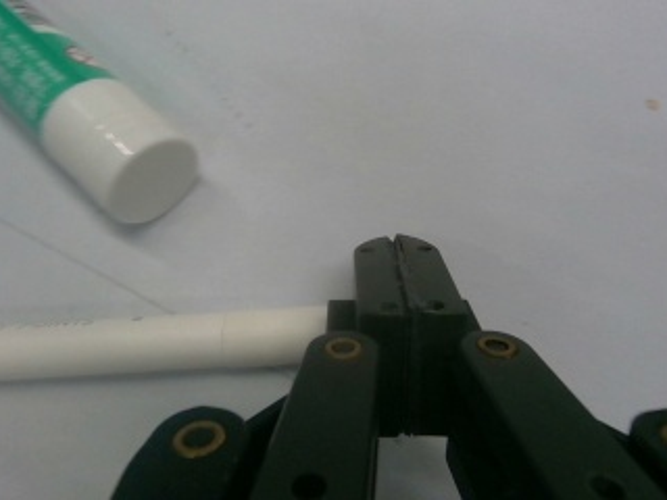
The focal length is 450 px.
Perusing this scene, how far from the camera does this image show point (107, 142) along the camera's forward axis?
4.09 inches

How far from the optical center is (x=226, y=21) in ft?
0.477

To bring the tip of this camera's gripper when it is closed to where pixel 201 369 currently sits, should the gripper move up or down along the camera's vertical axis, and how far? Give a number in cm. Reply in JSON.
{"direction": "down", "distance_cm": 2.3}

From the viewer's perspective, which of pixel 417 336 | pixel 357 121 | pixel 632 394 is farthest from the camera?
pixel 357 121

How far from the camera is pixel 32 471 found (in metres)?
0.105

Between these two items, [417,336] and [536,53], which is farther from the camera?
[536,53]

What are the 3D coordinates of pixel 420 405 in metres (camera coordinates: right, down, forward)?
(0.014, 0.025, 0.074)

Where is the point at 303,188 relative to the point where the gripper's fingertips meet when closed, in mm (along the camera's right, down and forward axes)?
(-22, -23, 14)

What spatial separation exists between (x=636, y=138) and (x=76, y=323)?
0.520 feet

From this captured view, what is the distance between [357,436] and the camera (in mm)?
53

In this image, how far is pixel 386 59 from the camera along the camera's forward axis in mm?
138

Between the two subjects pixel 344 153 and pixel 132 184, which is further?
pixel 344 153

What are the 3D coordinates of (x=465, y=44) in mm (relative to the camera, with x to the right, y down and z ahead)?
(41, -64, 139)

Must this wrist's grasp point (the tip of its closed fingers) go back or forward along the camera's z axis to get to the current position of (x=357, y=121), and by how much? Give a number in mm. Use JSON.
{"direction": "forward", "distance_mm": 20}

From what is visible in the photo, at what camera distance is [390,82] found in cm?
13.6

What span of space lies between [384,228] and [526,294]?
40 mm

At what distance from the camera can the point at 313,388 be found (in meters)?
0.061

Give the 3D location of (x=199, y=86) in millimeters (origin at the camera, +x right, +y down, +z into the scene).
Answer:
(-40, -49, 138)

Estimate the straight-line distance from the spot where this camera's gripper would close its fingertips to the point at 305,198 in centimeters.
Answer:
3.2

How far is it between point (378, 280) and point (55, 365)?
0.079m

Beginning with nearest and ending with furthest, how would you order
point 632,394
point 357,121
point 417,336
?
point 417,336, point 632,394, point 357,121

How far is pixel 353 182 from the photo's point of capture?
0.412 feet

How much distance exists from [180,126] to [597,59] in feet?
0.420

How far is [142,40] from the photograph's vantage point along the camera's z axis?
14.4 centimetres

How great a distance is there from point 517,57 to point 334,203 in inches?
2.94

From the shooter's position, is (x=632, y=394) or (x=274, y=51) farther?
(x=274, y=51)

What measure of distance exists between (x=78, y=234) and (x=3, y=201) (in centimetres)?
2.5
